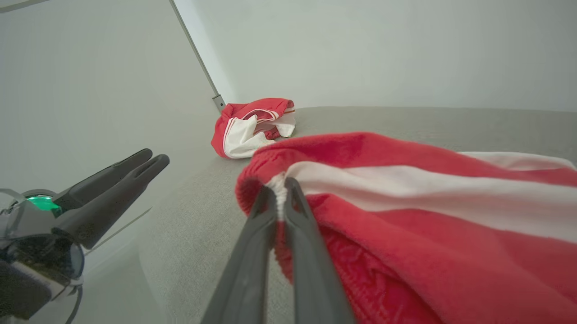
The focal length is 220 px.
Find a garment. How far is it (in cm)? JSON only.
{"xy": [255, 122], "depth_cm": 41.5}
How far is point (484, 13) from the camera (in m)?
0.367
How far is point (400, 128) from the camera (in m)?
0.319
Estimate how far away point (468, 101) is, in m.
0.461
